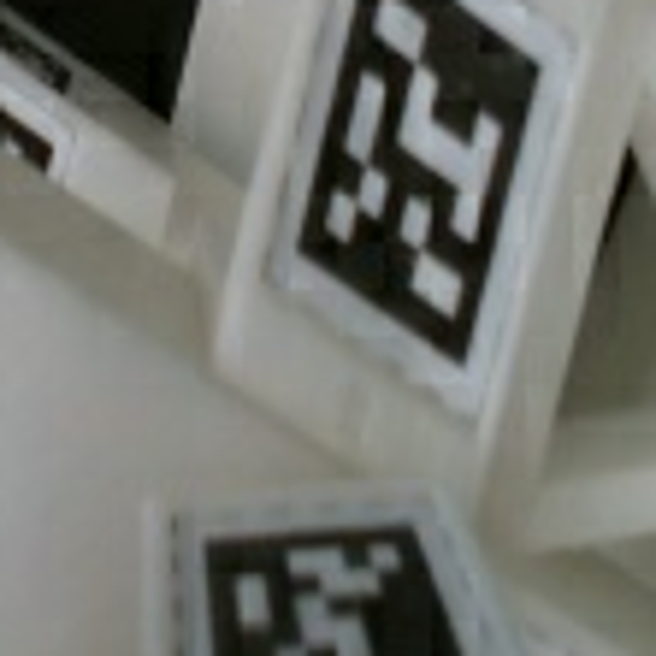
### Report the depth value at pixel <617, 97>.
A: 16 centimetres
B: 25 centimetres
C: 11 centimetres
C

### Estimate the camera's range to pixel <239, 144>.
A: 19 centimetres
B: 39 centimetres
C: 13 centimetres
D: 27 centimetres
A

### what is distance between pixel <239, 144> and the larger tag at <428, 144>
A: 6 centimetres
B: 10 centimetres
B

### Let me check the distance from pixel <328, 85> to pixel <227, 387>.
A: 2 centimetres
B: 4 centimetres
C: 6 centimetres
A

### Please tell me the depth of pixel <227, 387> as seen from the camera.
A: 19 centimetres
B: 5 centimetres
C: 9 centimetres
C

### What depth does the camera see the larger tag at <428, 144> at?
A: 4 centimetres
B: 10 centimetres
B

